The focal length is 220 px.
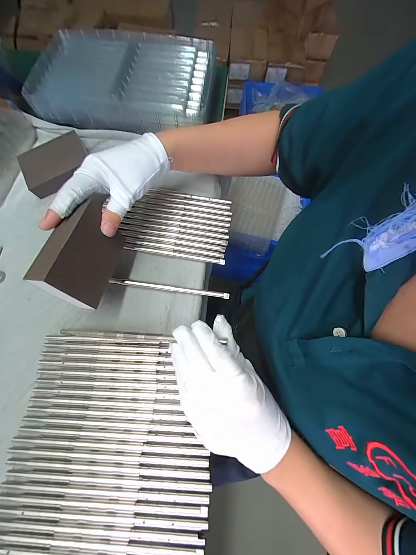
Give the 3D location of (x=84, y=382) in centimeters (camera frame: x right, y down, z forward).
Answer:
(-14.5, 12.2, 26.2)

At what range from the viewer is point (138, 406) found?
25.3cm

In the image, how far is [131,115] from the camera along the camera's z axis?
35.3cm

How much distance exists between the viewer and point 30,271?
0.20m

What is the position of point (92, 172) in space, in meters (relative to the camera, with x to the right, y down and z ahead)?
(-0.117, -0.106, 0.226)

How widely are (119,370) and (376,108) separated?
1.152 ft

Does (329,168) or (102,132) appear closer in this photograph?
(329,168)

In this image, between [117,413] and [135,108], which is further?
[135,108]

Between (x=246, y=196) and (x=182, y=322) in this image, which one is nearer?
(x=182, y=322)

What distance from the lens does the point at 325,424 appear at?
18.3 centimetres

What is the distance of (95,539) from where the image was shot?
215 millimetres

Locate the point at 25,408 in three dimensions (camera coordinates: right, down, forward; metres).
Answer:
(-0.207, 0.149, 0.254)

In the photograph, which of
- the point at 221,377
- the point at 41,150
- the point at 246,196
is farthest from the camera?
the point at 246,196

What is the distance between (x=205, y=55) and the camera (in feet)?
1.24

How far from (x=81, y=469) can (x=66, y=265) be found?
0.21 metres

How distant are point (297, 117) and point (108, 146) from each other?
292mm

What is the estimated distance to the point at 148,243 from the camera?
1.049ft

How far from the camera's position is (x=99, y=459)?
23.6 centimetres

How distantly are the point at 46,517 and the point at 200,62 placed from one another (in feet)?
2.07

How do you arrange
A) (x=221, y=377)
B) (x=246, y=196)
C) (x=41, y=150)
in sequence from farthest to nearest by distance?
(x=246, y=196), (x=41, y=150), (x=221, y=377)

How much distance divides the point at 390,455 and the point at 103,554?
27.0 centimetres

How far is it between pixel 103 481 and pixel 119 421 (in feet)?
0.18

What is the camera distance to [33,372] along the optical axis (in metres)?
0.27
